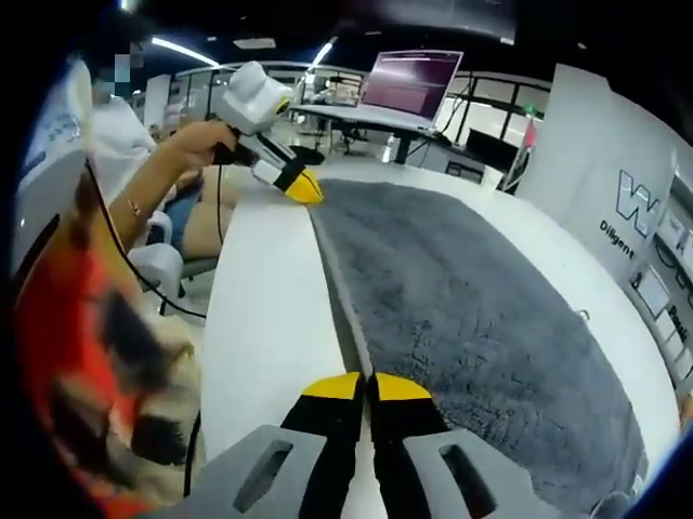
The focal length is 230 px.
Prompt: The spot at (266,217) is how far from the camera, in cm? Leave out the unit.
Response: 24.8

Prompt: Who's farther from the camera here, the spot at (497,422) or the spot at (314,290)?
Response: spot at (314,290)

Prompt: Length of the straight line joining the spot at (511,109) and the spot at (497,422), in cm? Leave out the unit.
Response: 424.6

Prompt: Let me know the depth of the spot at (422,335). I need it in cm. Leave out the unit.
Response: 15.2

